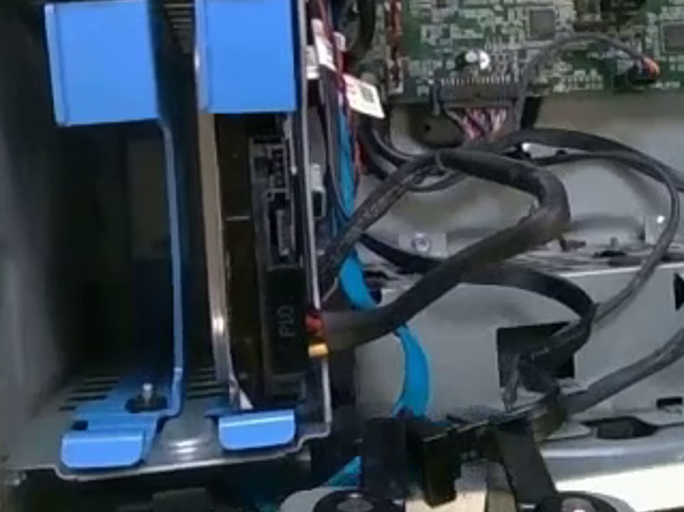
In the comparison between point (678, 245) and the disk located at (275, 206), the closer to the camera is the disk located at (275, 206).
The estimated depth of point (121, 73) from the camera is 180 millimetres.
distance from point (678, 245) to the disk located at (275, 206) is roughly 201 millimetres
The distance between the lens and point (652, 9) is 340 millimetres.
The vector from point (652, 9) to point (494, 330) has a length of 172 millimetres.
